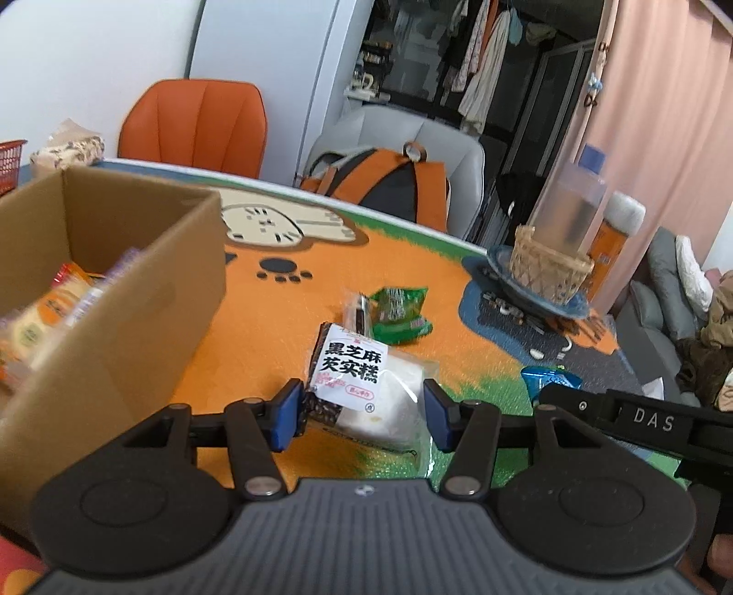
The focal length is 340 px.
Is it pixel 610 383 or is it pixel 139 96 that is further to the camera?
pixel 139 96

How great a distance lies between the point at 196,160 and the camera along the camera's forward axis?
0.915 meters

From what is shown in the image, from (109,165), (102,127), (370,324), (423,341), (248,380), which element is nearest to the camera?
(248,380)

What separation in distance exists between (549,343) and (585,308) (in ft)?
0.326

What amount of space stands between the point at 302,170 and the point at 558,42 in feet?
8.858

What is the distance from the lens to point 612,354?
1.203ft

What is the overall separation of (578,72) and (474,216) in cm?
213.3

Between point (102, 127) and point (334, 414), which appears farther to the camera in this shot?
point (102, 127)

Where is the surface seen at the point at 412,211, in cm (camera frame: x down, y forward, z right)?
(-20.5, 72.0, 10.8)

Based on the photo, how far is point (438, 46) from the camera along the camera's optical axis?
252.3cm

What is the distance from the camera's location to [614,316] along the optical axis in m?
1.671

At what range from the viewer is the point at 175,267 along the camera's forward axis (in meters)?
0.145

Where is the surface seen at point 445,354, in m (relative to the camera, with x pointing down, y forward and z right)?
(0.041, 0.283, 0.070)

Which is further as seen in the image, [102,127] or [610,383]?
[102,127]

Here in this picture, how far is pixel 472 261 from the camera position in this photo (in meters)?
0.466

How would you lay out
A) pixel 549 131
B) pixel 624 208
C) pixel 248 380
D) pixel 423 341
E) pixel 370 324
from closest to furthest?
pixel 248 380
pixel 370 324
pixel 423 341
pixel 624 208
pixel 549 131

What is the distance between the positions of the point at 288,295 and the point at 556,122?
260.5 cm

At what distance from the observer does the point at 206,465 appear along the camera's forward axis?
0.149m

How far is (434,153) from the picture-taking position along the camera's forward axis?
81.1cm

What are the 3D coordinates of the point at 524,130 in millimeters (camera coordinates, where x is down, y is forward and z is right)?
(-1596, 2571, 1469)

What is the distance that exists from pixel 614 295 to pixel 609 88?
118.5 centimetres

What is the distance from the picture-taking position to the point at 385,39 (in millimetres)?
2455

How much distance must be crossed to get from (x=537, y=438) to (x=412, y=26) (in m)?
3.613
